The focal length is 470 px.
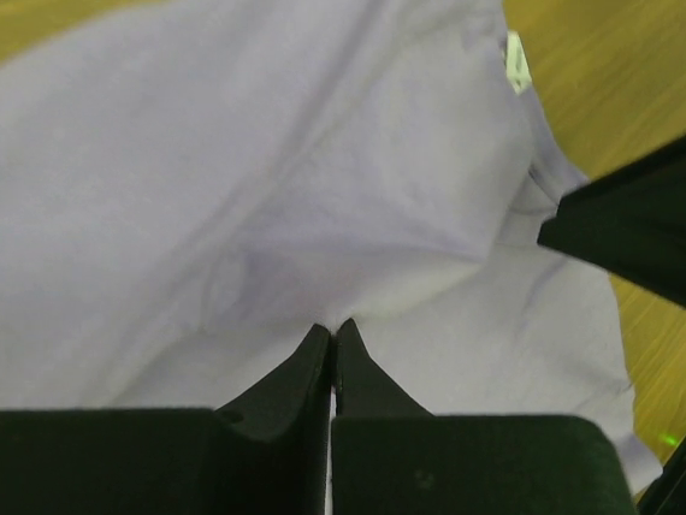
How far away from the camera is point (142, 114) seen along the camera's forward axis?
0.18 m

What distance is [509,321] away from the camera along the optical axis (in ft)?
0.91

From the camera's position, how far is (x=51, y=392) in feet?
0.57

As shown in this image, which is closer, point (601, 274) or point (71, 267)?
point (71, 267)

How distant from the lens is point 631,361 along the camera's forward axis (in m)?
0.34

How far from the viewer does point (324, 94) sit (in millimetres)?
217

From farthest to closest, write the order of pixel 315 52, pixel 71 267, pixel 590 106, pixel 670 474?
pixel 670 474 → pixel 590 106 → pixel 315 52 → pixel 71 267

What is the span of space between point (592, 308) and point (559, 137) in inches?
4.59

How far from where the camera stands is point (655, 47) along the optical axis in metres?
0.33

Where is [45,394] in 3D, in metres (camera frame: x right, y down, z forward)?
(-0.110, 0.051, 0.174)

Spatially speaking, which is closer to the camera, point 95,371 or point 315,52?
point 95,371

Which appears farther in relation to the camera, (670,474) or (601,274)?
(670,474)

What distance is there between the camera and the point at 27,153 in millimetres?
166

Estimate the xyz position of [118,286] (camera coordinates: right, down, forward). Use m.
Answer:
(-0.087, 0.011, 0.183)

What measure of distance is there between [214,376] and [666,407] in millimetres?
363

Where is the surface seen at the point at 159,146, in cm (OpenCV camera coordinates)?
(-7.2, -4.3, 18.6)

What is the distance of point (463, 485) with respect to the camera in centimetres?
3.0

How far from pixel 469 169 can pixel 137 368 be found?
7.58 inches

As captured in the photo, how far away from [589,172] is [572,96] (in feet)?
0.16

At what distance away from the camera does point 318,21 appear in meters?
0.21

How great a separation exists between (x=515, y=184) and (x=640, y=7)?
171mm

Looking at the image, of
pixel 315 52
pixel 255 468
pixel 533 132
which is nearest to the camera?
pixel 255 468

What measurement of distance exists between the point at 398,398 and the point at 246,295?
134 mm
